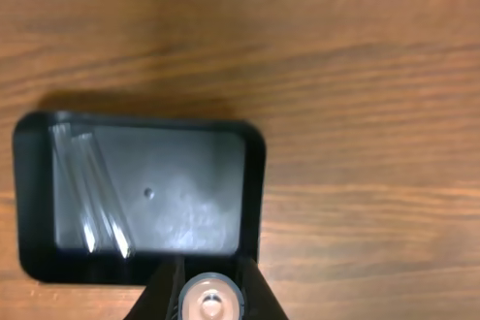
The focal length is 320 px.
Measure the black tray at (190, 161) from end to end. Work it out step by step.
Actual span ≈ 18.6 cm
Opposite edges: (17, 196), (260, 202)
Span in pixels = √((260 − 17)² + (202 − 196)²) = 243 px
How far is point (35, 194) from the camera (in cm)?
24.9
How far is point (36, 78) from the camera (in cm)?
26.2
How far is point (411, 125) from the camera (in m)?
0.276
